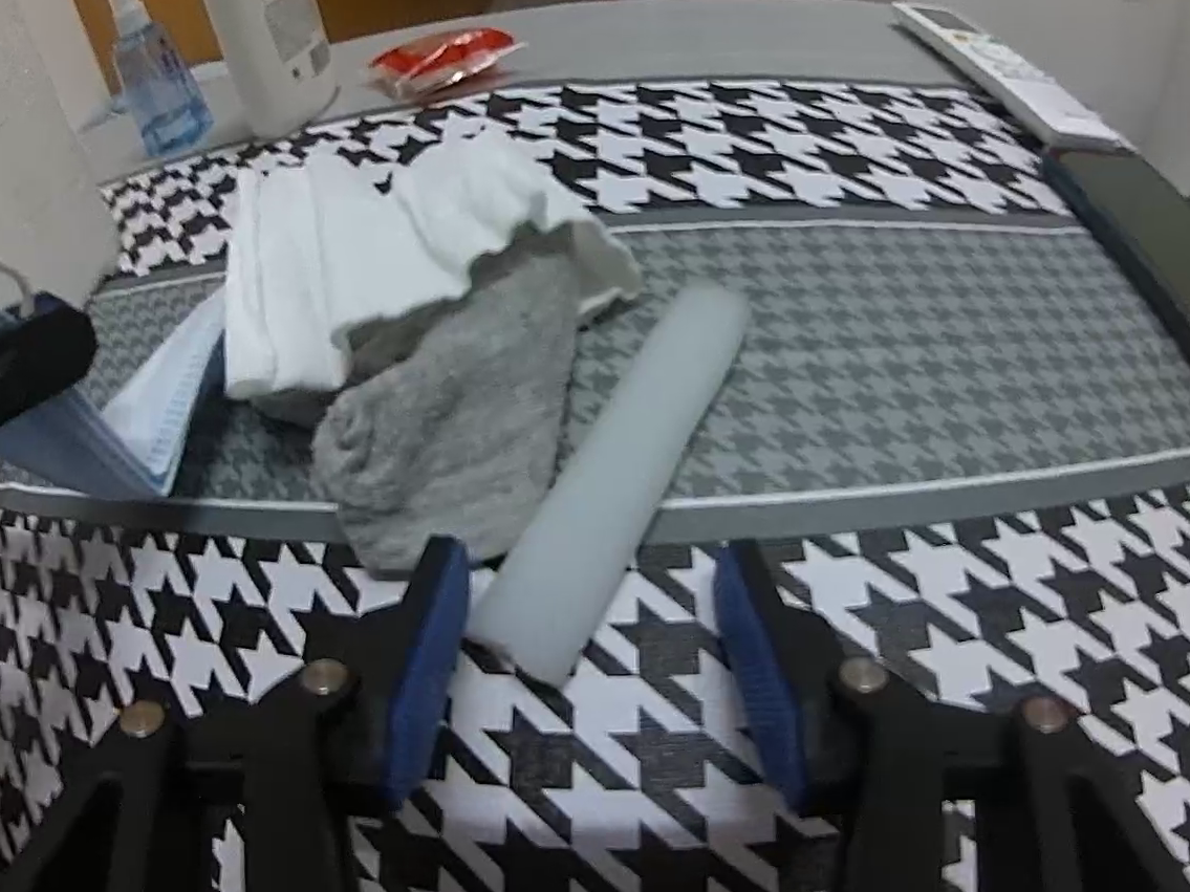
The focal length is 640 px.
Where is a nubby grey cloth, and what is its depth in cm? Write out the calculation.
Pixel: (446, 443)
Edges: (414, 350), (545, 490)
Span in pixels = √((545 - 414)² + (490 - 350)²) = 192 px
True span ≈ 4.1 cm
Distance from the camera = focal length · true span / span in pixels = 640 · 4.1 / 192 = 13.7 cm
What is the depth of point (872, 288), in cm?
18.0
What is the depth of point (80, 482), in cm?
12.7
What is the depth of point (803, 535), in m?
0.132
